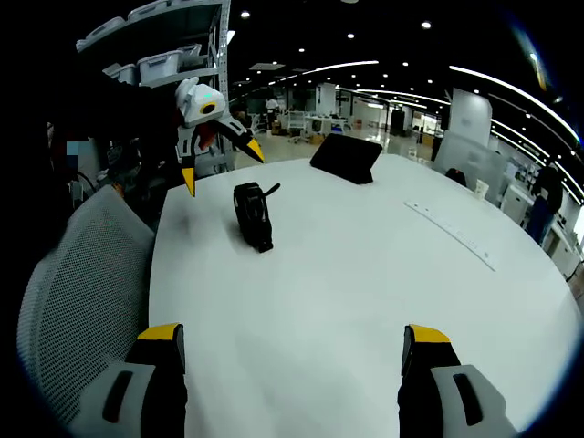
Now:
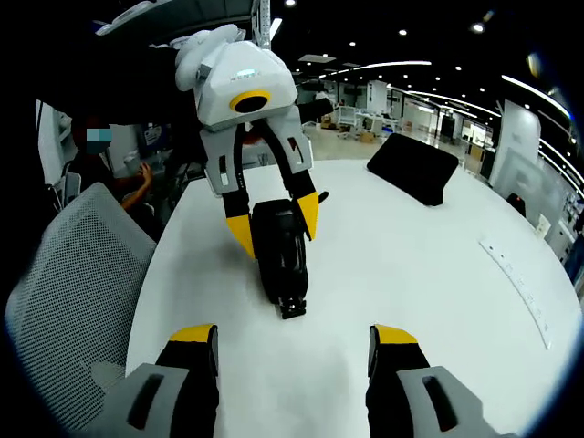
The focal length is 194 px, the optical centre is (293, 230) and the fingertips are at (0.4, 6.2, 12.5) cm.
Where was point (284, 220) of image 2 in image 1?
[253, 190]
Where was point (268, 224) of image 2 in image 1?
[247, 193]
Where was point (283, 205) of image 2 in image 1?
[252, 184]
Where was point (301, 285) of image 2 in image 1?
[270, 228]
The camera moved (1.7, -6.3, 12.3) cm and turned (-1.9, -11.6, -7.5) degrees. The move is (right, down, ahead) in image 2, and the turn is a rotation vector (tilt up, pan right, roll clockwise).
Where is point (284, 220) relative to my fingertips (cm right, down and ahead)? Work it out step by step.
Match in image 1: (253, 190)
Lens distortion: small
With the camera's turn undone = (253, 190) rotated by (1.9, 11.6, 7.5) degrees = (298, 182)
Disparity in y = 182 − 220 = -38 px
Pixels from centre = 182 − 230 = -48 px
Depth = (focal length × move down − pixels from centre × move ahead) ÷ disparity = (194 × (-6.3) − (-48) × 12.3) ÷ (-38) = (-1222.2 − (-590.4)) ÷ (-38) = -631.8 ÷ (-38) = 16.6 cm
Right of the camera = (x − centre x) × depth ÷ focal length = (284 − 293) × 16.6 ÷ 194 = -0.8 cm
Down from the camera = (y − centre y) × depth ÷ focal length = (220 − 230) × 16.6 ÷ 194 = -0.9 cm
From the fingertips = (right, down, depth) − fingertips = (-0.8, -0.9, 16.6) − (0.4, 6.2, 12.5) = (-1.2, -7.1, 4.1) cm
If I closed now, would that point be between the fingertips? no
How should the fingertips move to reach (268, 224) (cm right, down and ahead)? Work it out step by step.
Match in image 1: (247, 193)
Lens distortion: small
With the camera's turn undone = (247, 193) rotated by (1.9, 11.6, 7.5) degrees = (292, 184)
Disparity in y = 184 − 224 = -40 px
Pixels from centre = 184 − 230 = -46 px
Depth = (focal length × move down − pixels from centre × move ahead) ÷ disparity = (194 × (-6.3) − (-46) × 12.3) ÷ (-40) = (-1222.2 − (-565.8)) ÷ (-40) = -656.4 ÷ (-40) = 16.4 cm
Right of the camera = (x − centre x) × depth ÷ focal length = (268 − 293) × 16.4 ÷ 194 = -2.1 cm
Down from the camera = (y − centre y) × depth ÷ focal length = (224 − 230) × 16.4 ÷ 194 = -0.5 cm
From the fingertips = (right, down, depth) − fingertips = (-2.1, -0.5, 16.4) − (0.4, 6.2, 12.5) = (-2.5, -6.7, 3.9) cm
If I closed now, would that point be between the fingertips? no
